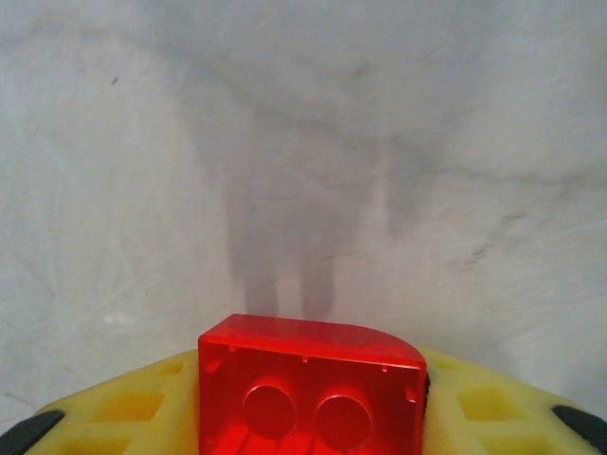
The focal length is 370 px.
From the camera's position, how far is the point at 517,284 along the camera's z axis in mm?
99

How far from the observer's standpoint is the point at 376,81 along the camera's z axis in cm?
10.1

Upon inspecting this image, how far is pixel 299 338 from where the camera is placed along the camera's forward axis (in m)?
0.081

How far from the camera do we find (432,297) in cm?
10.2

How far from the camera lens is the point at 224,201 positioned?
10.7cm

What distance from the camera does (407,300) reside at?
0.103m

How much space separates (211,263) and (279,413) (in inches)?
1.88

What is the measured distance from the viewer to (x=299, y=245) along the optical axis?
105 millimetres

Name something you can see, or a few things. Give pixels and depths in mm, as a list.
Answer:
- red lego [311, 384]: 76 mm

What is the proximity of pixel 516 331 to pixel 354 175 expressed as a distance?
6.1 centimetres

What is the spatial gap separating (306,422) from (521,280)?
0.067 meters

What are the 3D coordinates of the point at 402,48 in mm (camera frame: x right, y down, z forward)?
(28, -49, 100)

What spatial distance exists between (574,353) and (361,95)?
0.294 feet

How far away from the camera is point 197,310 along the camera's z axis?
0.110 meters

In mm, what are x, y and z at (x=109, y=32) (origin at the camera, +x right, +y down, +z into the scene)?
(-56, -58, 109)
